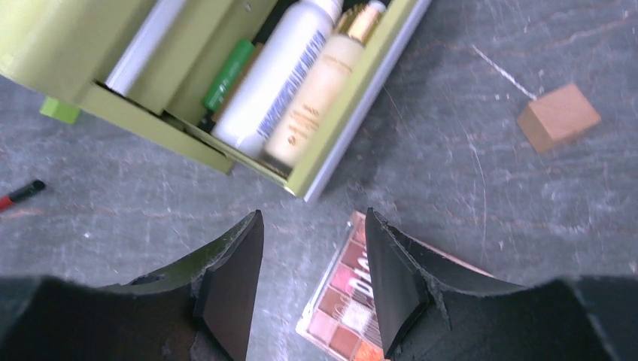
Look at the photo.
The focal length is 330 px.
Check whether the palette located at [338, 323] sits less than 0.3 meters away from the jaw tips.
Yep.

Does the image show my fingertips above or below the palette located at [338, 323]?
The fingertips appear above the palette located at [338, 323] in the image.

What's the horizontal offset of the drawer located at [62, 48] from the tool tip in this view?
Around 0.118 meters left.

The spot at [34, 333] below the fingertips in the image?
Yep.

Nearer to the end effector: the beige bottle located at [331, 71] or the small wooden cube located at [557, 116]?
The beige bottle is the nearer one.

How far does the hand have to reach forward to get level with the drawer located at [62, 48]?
Roughly 0.063 meters ahead of the tips.

